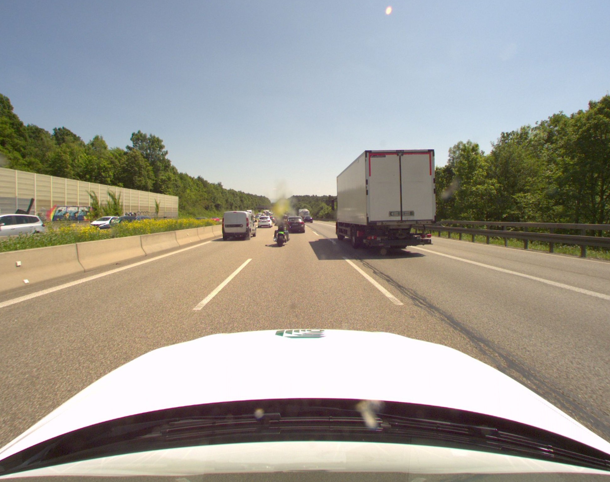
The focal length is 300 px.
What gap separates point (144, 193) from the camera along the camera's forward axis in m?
51.8

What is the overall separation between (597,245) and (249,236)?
16.0 meters

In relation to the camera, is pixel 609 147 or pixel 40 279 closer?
pixel 40 279

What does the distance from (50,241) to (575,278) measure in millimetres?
13505

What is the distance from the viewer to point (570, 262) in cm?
953

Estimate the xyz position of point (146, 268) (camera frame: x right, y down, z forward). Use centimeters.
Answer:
(-485, 82, 916)

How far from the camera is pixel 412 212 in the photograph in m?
10.9

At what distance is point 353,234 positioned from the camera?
1425 cm

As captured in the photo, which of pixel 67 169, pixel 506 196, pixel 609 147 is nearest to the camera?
pixel 609 147

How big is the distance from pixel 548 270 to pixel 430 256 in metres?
3.66

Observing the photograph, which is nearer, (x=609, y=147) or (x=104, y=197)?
(x=609, y=147)

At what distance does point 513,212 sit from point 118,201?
48717mm

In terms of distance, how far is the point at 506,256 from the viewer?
11.1 meters

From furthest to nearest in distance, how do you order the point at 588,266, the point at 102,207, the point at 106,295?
1. the point at 102,207
2. the point at 588,266
3. the point at 106,295

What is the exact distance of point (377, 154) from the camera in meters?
10.7

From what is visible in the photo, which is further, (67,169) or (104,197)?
(67,169)

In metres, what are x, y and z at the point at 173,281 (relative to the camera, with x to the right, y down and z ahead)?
(-3.20, 0.95, 7.31)

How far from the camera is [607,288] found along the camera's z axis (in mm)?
6305

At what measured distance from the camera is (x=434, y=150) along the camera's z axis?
10.7m

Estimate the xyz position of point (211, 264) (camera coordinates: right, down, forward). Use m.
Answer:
(-3.05, 0.73, 9.79)

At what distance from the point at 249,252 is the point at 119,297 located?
23.7 ft

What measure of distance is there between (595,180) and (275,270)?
21.5m

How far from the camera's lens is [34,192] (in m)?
29.0
